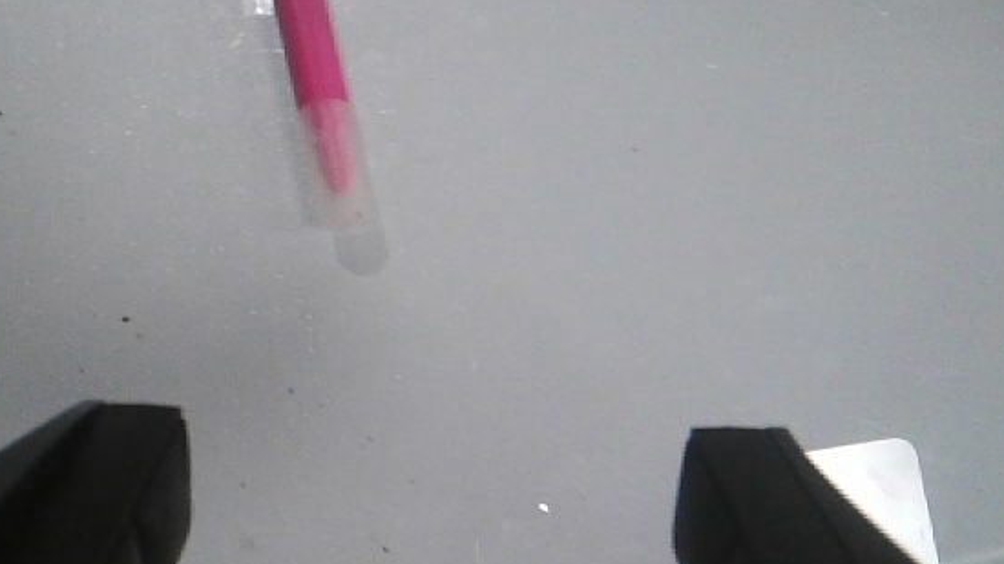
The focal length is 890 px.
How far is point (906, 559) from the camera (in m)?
0.08
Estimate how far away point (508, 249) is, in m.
0.27
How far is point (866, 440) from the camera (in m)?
0.26
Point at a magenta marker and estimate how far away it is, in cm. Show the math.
Position in the image: (340, 190)
Edge pixels: (292, 78), (342, 66)
Size in pixels = √((342 - 292)² + (78 - 66)²) = 51 px
Real size ≈ 1.5 cm
Distance = focal length × real size / size in pixels = 890 × 1.5 / 51 = 26.2 cm
